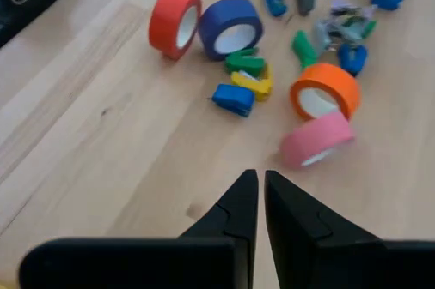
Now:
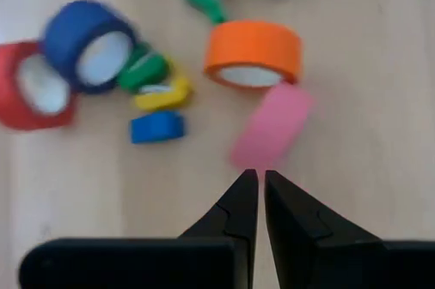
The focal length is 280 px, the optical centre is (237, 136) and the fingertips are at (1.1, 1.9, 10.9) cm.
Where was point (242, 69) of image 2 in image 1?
[313, 95]
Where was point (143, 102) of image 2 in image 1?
[237, 78]
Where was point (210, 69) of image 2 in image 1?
[295, 84]
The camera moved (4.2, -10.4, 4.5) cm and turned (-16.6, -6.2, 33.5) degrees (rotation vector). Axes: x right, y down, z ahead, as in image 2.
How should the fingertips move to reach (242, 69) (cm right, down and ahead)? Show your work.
Same point in image 1: (313, 95)
Lens distortion: small
Corrected for the turn = (313, 95) rotated by (16.6, 6.2, -33.5) degrees = (289, -44)
Parallax in y = -44 - 69 = -113 px
Pixels from centre = -44 - 136 = -180 px
Depth = (focal length * move down - pixels from centre * move ahead) / parallax = (280 * (-10.4) - (-180) * 4.5) / (-113) = (-2912 - (-810)) / (-113) = -2102 / (-113) = 18.6 cm
Right of the camera = (x - centre x) * depth / focal length = (242 - 237) * 18.6 / 280 = 0.3 cm
Down from the camera = (y - centre y) * depth / focal length = (69 - 136) * 18.6 / 280 = -4.5 cm
From the fingertips = (right, down, depth) - fingertips = (0.3, -4.5, 18.6) - (1.1, 1.9, 10.9) = (-0.8, -6.4, 7.7) cm
If I closed now, would that point be between the fingertips? no
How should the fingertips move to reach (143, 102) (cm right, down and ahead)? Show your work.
Same point in image 1: (237, 78)
Lens distortion: small
Corrected for the turn = (237, 78) rotated by (16.6, 6.2, -33.5) degrees = (207, -8)
Parallax in y = -8 - 102 = -110 px
Pixels from centre = -8 - 136 = -144 px
Depth = (focal length * move down - pixels from centre * move ahead) / parallax = (280 * (-10.4) - (-144) * 4.5) / (-110) = (-2912 - (-648)) / (-110) = -2264 / (-110) = 20.6 cm
Right of the camera = (x - centre x) * depth / focal length = (143 - 237) * 20.6 / 280 = -6.9 cm
Down from the camera = (y - centre y) * depth / focal length = (102 - 136) * 20.6 / 280 = -2.5 cm
From the fingertips = (right, down, depth) - fingertips = (-6.9, -2.5, 20.6) - (1.1, 1.9, 10.9) = (-8.0, -4.4, 9.7) cm
If I closed now, would that point be between the fingertips? no
